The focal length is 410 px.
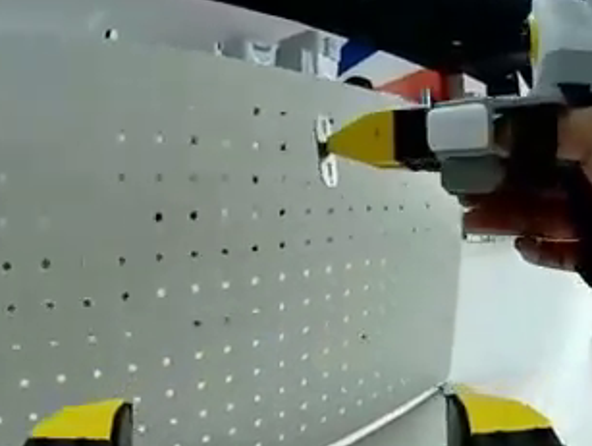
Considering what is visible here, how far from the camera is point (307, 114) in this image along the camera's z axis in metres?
0.332

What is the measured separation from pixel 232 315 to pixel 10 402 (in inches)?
6.99

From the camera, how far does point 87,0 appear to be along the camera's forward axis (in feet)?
7.308

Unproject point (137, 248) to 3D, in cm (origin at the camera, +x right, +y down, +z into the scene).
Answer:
(-10.3, 1.7, 25.3)

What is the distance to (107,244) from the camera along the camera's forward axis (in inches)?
9.43

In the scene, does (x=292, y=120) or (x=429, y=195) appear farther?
(x=429, y=195)

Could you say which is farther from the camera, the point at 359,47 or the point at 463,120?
the point at 359,47

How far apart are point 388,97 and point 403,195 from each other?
0.343 feet

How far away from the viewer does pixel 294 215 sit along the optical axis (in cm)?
33.2

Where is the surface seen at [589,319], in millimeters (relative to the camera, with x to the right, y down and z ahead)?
(646, 216, 712)

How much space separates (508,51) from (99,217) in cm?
503.7

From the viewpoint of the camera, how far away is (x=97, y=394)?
23.8 centimetres

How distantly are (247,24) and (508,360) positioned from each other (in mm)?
3117

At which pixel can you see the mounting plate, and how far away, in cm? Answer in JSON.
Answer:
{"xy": [49, 282], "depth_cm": 21.7}

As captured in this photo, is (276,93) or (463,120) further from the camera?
(276,93)

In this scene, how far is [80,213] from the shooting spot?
22.7 centimetres

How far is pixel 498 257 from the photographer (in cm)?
152.6

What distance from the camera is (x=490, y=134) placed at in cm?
16.2
